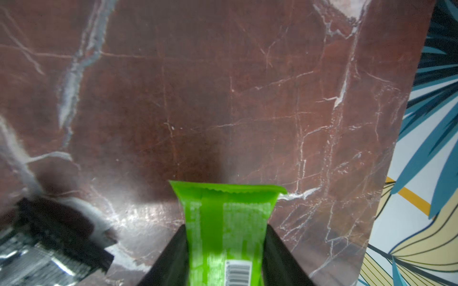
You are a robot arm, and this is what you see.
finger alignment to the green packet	right: 0.1 centimeters, then up: 2.6 centimeters
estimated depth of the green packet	7.6 centimeters
